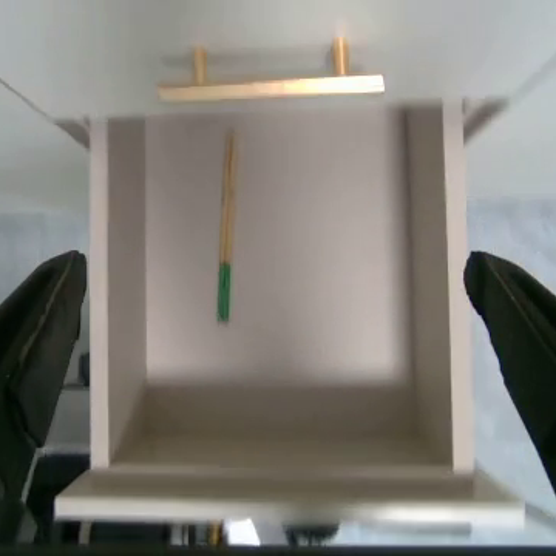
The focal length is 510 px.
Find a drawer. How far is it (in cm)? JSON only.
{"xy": [308, 394], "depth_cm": 57.7}
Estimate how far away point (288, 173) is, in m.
0.56
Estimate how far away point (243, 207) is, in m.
0.57
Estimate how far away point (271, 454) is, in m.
0.51
